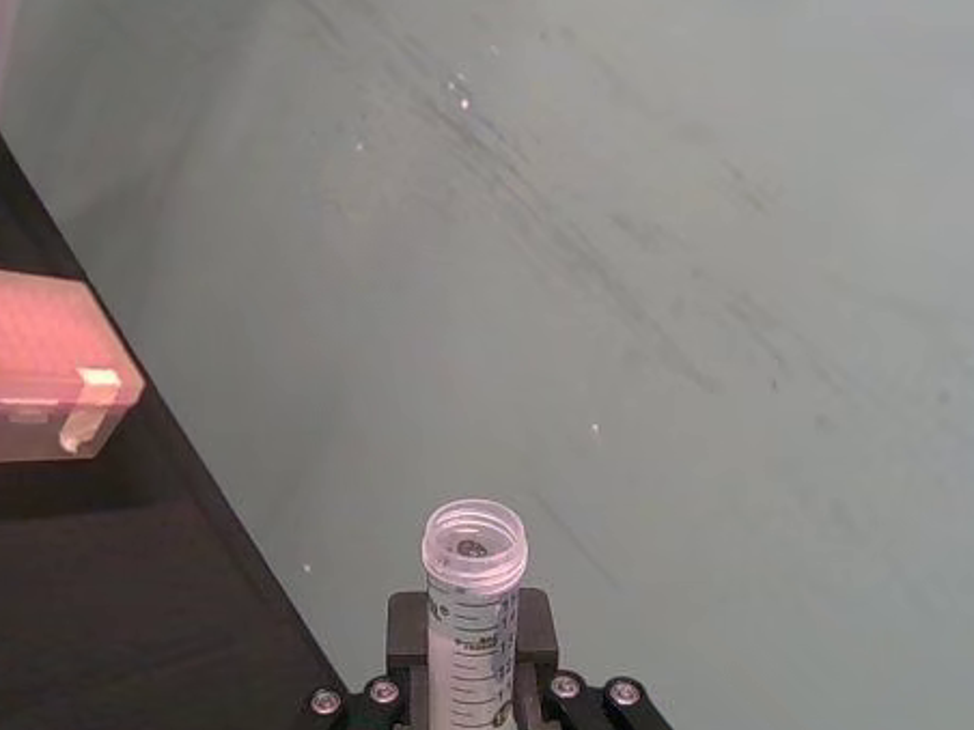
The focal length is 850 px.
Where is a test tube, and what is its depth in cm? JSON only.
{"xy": [472, 539], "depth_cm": 14.9}
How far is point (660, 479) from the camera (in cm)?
70.7
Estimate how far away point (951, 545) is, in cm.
58.5
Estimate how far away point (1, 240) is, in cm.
54.3
